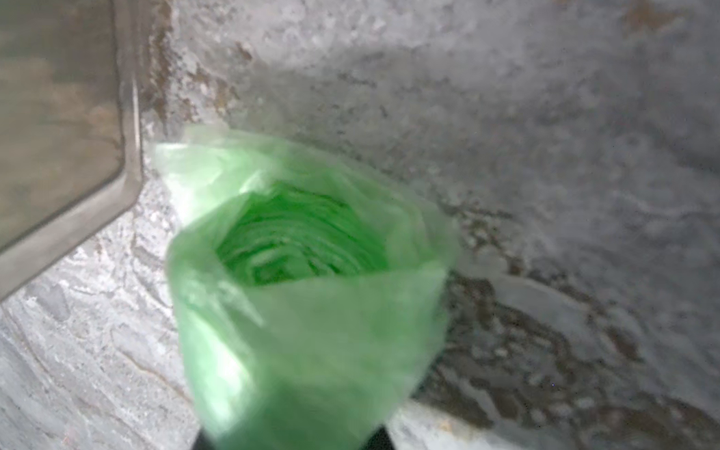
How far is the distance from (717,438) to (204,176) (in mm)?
98

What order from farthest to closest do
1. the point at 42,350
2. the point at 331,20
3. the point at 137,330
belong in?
the point at 42,350 → the point at 137,330 → the point at 331,20

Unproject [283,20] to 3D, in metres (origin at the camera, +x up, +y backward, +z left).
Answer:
(0.034, -0.076, 0.014)

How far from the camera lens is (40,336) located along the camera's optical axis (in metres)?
0.19

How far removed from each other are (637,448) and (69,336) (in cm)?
18.4

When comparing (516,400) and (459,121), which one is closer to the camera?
(459,121)

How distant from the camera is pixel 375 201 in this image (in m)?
0.09

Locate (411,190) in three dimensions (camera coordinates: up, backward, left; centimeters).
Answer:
(0.6, -8.3, -0.8)

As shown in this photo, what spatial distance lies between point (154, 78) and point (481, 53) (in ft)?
0.23

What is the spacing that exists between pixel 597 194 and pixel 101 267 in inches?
5.46

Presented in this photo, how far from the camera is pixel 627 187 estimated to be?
2.71 inches

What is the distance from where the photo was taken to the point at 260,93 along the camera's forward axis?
0.282ft

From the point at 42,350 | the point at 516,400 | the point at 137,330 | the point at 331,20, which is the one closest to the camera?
the point at 331,20

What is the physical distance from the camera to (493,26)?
6.5 cm

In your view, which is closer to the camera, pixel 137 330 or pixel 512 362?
pixel 512 362

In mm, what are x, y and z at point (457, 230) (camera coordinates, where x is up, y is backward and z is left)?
(0, -83, -16)

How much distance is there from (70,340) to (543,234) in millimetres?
181

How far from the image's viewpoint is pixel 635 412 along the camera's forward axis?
8.5cm

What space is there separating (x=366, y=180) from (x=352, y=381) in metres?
0.03

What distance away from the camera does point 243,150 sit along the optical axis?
0.305ft

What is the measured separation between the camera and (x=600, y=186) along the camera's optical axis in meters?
0.07

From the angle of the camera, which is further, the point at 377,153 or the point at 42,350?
the point at 42,350

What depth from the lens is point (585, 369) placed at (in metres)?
0.09
